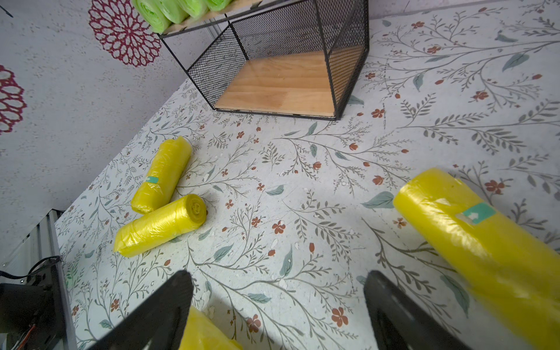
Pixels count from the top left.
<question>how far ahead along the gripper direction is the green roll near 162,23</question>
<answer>30.6 cm</answer>
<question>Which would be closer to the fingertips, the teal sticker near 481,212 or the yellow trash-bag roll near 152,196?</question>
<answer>the teal sticker</answer>
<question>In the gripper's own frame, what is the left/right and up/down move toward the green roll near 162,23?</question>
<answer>left: 18.5 cm; up: 14.4 cm</answer>
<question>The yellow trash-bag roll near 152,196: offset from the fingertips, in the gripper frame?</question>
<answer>left: 20.8 cm; down: 8.9 cm; forward: 20.6 cm</answer>
